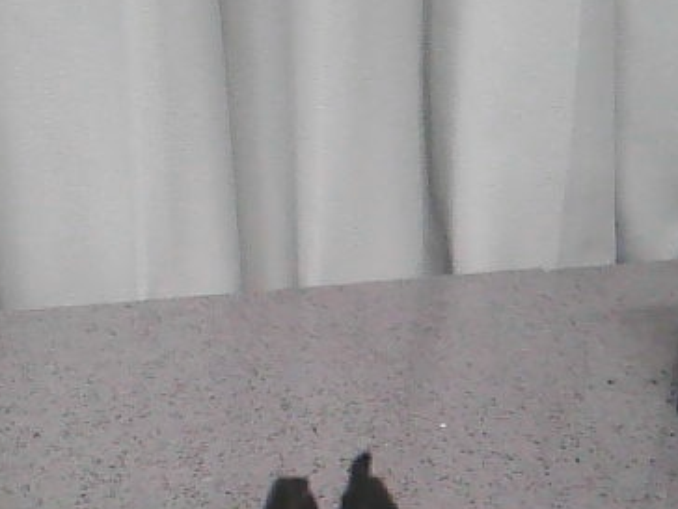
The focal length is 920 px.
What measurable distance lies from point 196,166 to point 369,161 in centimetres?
11.8

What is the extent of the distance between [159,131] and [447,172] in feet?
0.685

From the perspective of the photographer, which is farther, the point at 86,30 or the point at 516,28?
the point at 516,28

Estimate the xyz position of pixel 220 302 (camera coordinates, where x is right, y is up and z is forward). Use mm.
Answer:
(-76, -31, 591)

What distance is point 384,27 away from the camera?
59.1cm

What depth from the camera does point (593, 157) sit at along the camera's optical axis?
25.59 inches

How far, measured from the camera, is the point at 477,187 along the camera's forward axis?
25.26 inches

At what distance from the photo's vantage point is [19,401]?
46.6cm

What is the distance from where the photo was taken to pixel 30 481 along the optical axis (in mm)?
400

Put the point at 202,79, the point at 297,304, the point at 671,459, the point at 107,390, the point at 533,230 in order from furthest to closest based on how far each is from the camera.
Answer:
the point at 533,230, the point at 297,304, the point at 202,79, the point at 107,390, the point at 671,459

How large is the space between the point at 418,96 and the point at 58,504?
362 mm

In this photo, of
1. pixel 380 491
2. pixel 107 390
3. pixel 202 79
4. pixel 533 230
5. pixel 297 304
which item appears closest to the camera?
pixel 380 491

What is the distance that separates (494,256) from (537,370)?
15.8cm

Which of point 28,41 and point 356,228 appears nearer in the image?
point 28,41

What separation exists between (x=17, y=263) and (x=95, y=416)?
0.597 ft

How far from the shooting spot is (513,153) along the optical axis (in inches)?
24.94

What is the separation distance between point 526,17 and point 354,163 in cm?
14.3

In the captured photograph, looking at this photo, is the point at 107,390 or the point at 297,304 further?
the point at 297,304

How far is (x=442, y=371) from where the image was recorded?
0.511 meters

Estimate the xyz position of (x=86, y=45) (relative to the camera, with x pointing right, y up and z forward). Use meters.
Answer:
(-0.152, 0.125, 0.556)

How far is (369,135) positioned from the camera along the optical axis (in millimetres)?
607

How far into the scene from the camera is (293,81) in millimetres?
589

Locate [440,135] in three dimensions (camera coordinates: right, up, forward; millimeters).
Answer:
(71, 83, 642)
